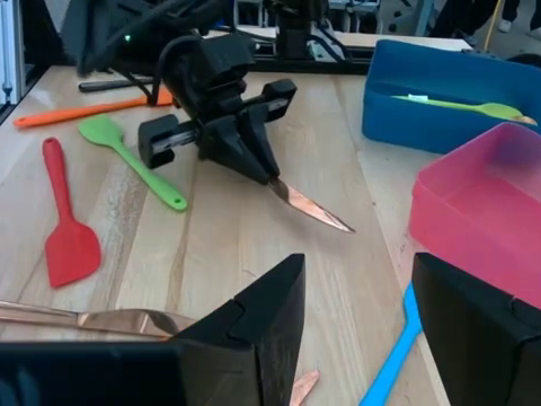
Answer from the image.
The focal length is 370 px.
1. What is the Euclidean distance from the gripper fingertips to the copper knife at pixel (139, 321)? In inches, please. Round it. Leave out the unit.
9
2. How far laterally do the gripper fingers have to travel to be aligned with the green utensil at pixel (99, 130)? In inches, please. Round it.
left 11
3. How far must you still advance to be level with the handle at pixel (390, 376)? In inches, please. Round it. Leave out the unit.
4
4. Please give the horizontal and the vertical move that line up the jaws with the handle at pixel (390, 376). In inches, please. Round it.
right 2 / down 6
5. left or right to line up w/ the blade at pixel (290, 195)?
left
6. What's the depth of the blade at pixel (290, 195) in this frame? In inches, please. Round it. Leave out the unit.
14
7. Range to the green utensil at pixel (99, 130)? In inches, please. Round it. Leave out the unit.
17
